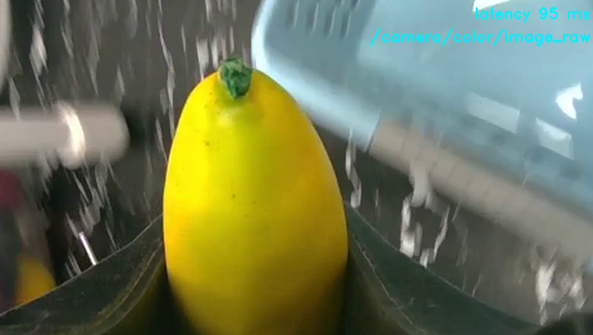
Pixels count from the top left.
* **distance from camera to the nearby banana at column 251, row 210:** 89mm.
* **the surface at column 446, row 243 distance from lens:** 281mm.
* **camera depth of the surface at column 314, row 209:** 95mm.
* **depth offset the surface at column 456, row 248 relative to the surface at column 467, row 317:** 204mm.
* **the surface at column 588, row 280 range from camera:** 250mm.
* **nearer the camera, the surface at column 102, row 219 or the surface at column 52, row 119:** The surface at column 52, row 119.
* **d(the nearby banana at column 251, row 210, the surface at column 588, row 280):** 214mm.
